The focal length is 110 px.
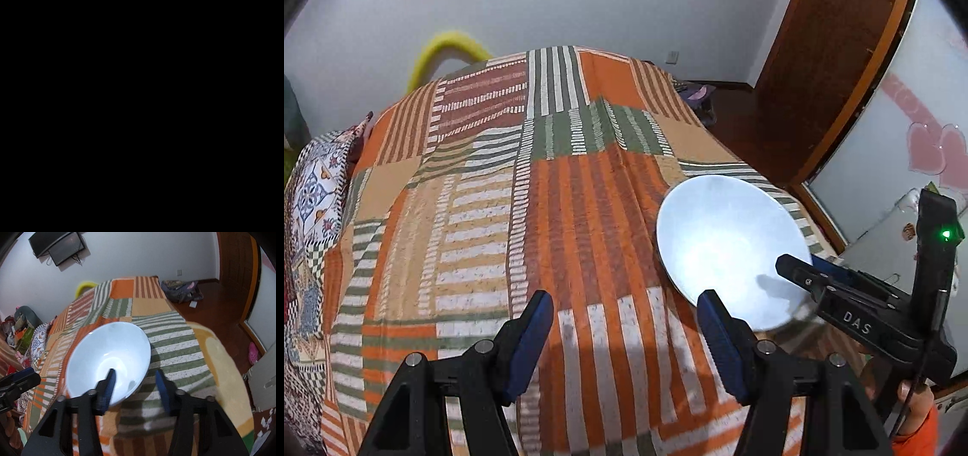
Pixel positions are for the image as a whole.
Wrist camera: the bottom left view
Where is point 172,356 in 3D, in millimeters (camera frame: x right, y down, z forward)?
(61, 16, 167)

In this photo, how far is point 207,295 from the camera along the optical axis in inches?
44.08

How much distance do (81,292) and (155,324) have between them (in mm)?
1298

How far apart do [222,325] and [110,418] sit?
3.923 feet

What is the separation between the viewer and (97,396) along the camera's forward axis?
0.072 m

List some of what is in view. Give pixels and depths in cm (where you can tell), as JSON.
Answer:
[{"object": "dark wooden floor", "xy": [224, 304]}, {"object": "striped patchwork blanket", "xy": [172, 345], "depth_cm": 17.9}, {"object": "pale green plate", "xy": [21, 433]}, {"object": "bag", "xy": [181, 289], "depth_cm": 99.0}, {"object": "white bowl", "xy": [110, 357], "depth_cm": 20.9}]

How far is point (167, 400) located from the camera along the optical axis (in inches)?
2.78

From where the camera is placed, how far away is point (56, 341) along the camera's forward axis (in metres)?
0.392

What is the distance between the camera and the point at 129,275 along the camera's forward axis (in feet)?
3.667

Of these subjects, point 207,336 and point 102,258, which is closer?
point 207,336

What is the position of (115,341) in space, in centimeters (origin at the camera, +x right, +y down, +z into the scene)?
(-3.8, -1.0, 20.6)

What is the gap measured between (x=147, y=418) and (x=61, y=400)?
3.86 inches

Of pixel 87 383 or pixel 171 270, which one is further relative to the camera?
pixel 171 270

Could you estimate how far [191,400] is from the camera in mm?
62

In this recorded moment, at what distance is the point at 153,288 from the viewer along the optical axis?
436 millimetres

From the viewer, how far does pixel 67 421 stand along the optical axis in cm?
5.0

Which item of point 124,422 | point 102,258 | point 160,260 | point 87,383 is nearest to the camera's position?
point 124,422

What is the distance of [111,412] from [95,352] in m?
0.120
